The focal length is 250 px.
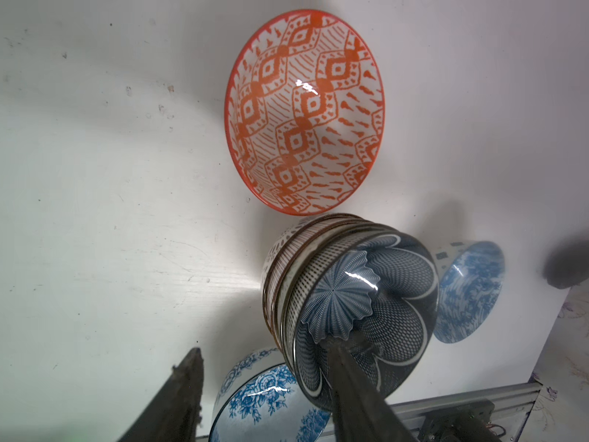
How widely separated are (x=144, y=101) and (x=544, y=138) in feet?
1.693

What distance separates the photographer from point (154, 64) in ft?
0.527

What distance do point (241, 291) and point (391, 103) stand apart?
0.748 ft

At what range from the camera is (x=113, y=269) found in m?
0.179

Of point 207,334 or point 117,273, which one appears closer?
point 117,273

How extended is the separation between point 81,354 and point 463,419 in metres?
0.609

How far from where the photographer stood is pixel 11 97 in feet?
0.432

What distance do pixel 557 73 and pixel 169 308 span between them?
547 millimetres

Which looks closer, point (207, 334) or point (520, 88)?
point (207, 334)

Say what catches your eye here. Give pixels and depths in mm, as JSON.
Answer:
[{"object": "dark navy petal bowl", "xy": [372, 306], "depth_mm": 210}, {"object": "orange geometric bowl", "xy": [303, 114], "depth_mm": 208}]

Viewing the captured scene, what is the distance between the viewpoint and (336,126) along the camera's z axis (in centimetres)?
21.0

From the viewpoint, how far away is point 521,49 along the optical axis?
323 millimetres

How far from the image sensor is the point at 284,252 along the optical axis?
0.170 metres

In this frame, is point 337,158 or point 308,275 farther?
point 337,158

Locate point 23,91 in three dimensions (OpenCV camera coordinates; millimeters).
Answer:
(-166, -74, 133)

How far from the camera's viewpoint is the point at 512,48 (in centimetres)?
31.6

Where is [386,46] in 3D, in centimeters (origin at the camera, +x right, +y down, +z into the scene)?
(8.4, -15.3, 23.9)

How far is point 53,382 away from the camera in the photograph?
0.180 m
